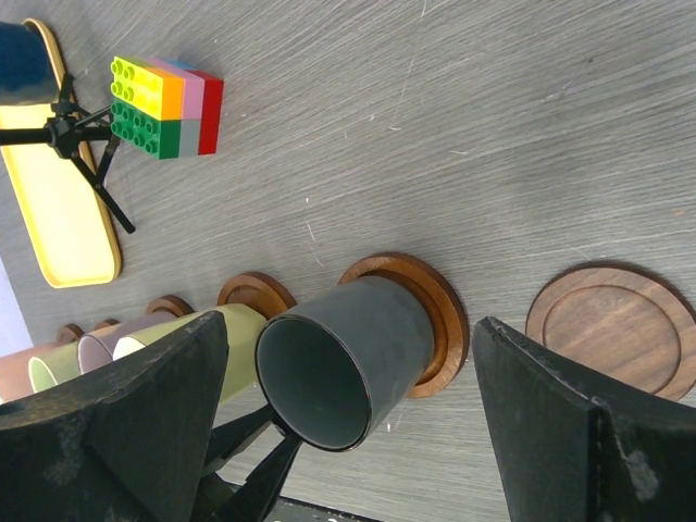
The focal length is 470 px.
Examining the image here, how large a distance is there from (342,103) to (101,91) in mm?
320

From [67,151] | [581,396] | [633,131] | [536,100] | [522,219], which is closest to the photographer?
[581,396]

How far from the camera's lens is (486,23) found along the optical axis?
0.260 metres

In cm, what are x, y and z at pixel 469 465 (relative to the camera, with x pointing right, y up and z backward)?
(9.0, -15.2, -34.4)

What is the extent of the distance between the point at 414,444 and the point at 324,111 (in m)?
0.264

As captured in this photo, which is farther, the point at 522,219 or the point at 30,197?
the point at 30,197

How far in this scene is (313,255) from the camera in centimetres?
38.2

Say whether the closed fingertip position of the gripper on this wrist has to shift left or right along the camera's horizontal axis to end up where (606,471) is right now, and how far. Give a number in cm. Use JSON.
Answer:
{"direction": "right", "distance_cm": 3.8}

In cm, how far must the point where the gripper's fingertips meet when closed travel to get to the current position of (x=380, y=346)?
12.6

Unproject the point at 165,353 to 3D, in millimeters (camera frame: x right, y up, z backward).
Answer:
(-41, -21, -106)

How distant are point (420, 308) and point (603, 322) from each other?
109 millimetres

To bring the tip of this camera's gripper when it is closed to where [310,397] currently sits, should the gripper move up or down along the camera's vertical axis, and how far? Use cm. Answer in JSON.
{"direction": "down", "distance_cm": 7.1}

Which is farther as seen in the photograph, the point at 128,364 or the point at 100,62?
the point at 100,62

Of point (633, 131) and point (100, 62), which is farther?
point (100, 62)

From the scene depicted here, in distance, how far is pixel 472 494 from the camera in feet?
1.142

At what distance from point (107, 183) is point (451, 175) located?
0.425 meters

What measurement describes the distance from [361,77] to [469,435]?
26.3 cm

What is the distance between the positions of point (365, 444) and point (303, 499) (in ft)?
0.425

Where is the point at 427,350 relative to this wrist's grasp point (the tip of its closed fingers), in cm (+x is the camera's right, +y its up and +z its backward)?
(5.2, -3.9, -16.0)

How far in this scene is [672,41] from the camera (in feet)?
0.702

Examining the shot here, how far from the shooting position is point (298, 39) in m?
0.338

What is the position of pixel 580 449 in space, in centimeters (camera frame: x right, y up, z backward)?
(3.9, -3.1, -7.6)

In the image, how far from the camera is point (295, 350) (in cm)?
31.6

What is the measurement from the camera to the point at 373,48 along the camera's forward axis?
0.305m

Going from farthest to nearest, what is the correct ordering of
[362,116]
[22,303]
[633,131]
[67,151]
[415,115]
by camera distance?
[22,303]
[67,151]
[362,116]
[415,115]
[633,131]

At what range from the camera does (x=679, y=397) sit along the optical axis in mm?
242

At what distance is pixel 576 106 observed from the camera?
0.800ft
